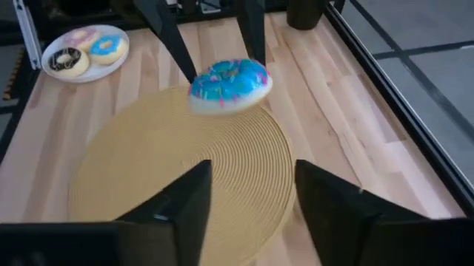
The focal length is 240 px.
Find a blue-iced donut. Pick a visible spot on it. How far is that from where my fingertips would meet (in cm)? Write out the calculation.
Where the fingertips would meet: pixel (259, 172), depth ≈ 10.9 cm
Blue-iced donut: pixel (232, 85), depth ≈ 11.8 cm
Ahead = object depth − fingertip depth = 11.8 − 10.9 = 0.9 cm
Right of the fingertips ≈ -1.2 cm
Down from the fingertips ≈ -4.1 cm
Total distance = √(ahead² + right² + down²) = √(0.9² + (-1.2)² + (-4.1)²) = 4.4 cm
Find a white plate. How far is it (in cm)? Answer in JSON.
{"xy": [98, 71], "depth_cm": 53.0}
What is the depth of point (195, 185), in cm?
7.9
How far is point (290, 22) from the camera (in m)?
0.623
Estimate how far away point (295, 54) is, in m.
0.565
